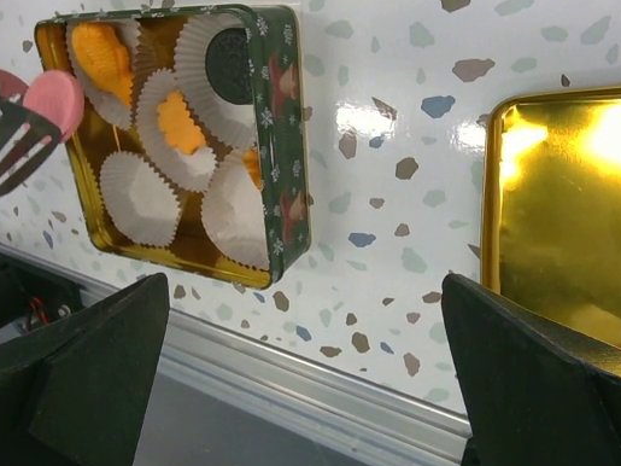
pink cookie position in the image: (54, 100)
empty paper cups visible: yes
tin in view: yes
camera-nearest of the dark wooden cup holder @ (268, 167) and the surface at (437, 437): not in the image
